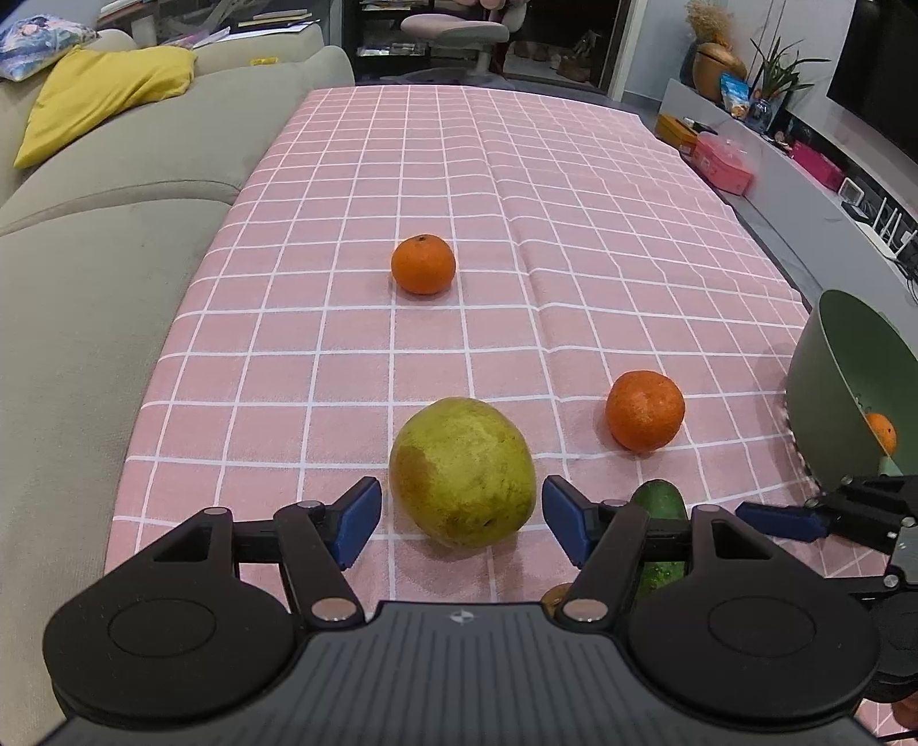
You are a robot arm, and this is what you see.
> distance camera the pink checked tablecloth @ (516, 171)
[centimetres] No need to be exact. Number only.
43
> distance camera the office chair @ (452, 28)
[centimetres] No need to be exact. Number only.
131
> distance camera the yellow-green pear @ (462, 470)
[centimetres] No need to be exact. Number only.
16
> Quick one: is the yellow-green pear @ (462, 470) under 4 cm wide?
No
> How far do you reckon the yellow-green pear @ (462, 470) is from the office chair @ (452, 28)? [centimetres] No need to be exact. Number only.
189
